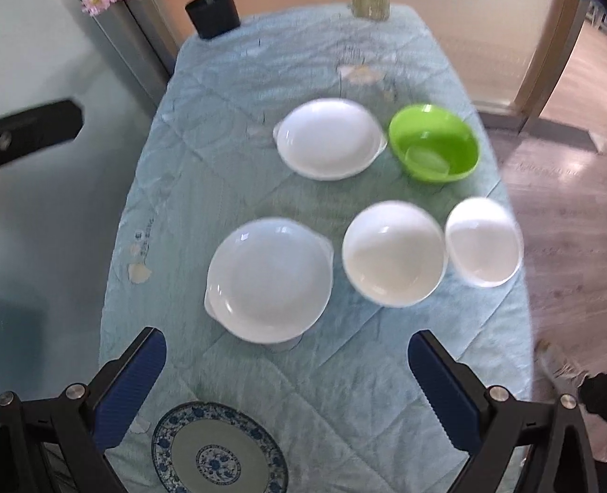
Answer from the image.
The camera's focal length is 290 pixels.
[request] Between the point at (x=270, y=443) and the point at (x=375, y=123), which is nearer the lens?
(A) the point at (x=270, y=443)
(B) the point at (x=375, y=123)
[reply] A
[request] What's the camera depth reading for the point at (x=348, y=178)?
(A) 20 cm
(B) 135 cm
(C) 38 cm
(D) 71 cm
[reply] C
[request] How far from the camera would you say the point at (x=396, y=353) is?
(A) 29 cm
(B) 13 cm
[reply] A
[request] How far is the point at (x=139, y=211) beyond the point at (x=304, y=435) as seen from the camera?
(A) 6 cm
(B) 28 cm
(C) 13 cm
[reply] C
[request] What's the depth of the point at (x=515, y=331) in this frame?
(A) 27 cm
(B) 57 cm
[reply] A
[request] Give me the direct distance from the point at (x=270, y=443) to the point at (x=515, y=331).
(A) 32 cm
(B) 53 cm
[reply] A
